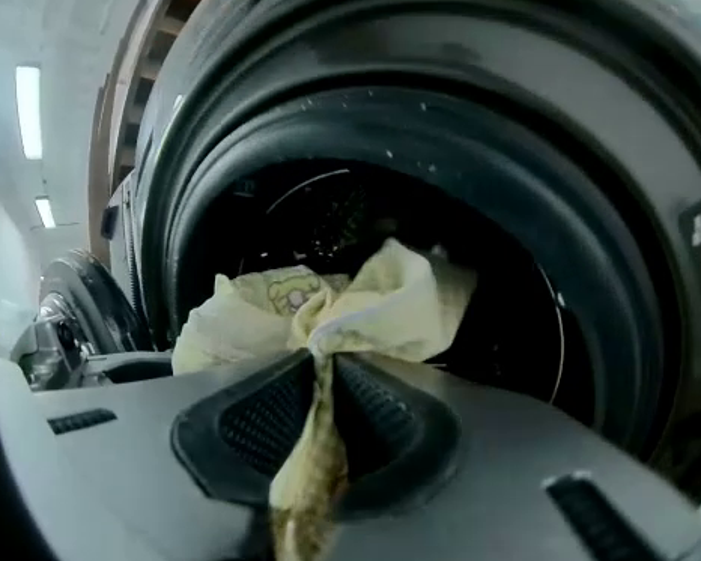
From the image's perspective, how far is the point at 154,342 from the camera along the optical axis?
237 mm

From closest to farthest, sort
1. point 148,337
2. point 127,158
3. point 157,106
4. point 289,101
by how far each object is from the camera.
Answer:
point 289,101, point 157,106, point 148,337, point 127,158

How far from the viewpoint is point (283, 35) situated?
0.070m

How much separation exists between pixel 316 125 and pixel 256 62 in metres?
0.064

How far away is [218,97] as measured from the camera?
0.101 meters

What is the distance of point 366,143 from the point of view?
0.081 m

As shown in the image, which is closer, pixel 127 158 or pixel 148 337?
pixel 148 337

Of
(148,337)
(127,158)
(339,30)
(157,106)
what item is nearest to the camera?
(339,30)

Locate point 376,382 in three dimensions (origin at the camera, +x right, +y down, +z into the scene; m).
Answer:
(0.010, 0.037, 0.081)

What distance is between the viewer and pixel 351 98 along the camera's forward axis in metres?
0.074

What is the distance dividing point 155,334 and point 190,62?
0.309 metres

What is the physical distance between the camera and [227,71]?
0.089 meters

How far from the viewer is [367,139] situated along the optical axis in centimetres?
7.9

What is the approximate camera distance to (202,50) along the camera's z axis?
0.088 meters

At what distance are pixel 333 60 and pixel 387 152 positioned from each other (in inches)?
1.87

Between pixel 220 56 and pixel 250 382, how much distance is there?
0.175 metres

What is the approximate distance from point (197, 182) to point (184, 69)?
10.3 centimetres

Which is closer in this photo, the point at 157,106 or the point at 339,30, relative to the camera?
the point at 339,30

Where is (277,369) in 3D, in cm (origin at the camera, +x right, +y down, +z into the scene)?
(-2.8, 3.6, 8.5)

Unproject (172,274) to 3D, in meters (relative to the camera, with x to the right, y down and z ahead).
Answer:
(-0.172, 0.000, 0.183)

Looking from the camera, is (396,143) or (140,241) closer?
(396,143)

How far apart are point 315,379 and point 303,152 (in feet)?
0.366

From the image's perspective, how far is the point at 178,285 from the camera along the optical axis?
0.184 metres
